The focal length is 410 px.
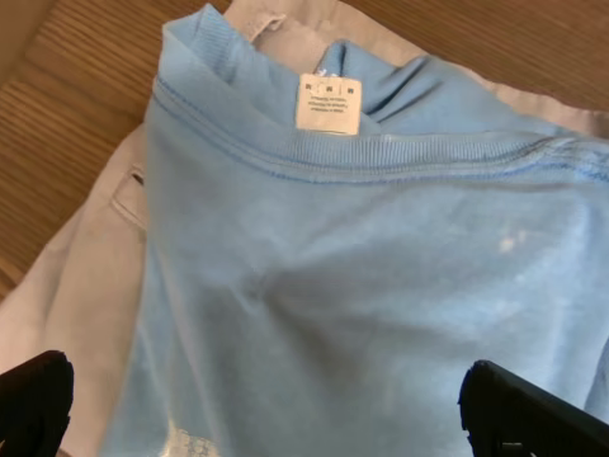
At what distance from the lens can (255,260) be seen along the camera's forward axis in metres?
0.162

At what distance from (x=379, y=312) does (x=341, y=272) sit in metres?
0.020

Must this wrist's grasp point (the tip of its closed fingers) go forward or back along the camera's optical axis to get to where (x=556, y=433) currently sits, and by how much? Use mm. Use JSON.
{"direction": "back", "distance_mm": 25}

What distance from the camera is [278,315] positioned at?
15.5 centimetres

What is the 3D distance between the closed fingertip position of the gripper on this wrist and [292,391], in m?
0.058

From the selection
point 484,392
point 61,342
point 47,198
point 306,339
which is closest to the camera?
point 484,392

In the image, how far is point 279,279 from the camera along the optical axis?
159 mm

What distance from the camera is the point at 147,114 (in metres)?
0.164

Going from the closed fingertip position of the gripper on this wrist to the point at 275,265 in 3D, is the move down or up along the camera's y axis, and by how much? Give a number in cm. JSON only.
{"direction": "up", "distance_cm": 1.9}

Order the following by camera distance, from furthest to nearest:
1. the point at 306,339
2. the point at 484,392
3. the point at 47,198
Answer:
the point at 47,198 > the point at 306,339 > the point at 484,392

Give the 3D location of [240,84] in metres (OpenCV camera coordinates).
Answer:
(-0.027, -0.060, 0.171)

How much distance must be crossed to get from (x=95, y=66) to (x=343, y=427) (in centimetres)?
23.9

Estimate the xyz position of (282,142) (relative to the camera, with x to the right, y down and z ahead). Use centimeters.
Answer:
(-1.0, -3.6, 17.1)

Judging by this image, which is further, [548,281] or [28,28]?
[28,28]

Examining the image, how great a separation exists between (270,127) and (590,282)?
135mm

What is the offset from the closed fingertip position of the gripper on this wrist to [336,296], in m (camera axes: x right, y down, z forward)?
(0.021, -0.009, 0.062)

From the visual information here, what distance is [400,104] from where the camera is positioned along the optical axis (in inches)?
7.01

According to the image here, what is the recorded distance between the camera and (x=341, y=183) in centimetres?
16.9

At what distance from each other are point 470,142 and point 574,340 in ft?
0.272

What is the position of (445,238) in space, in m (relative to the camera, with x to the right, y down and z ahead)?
(0.053, 0.004, 0.161)

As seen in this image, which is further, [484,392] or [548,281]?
[548,281]

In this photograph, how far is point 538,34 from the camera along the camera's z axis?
25.4cm

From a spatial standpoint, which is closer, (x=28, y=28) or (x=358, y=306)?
(x=358, y=306)

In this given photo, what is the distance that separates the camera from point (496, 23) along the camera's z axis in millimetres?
253

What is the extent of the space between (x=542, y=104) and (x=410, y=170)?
12.3cm

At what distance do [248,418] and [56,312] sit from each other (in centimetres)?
10.0

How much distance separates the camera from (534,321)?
6.14 inches
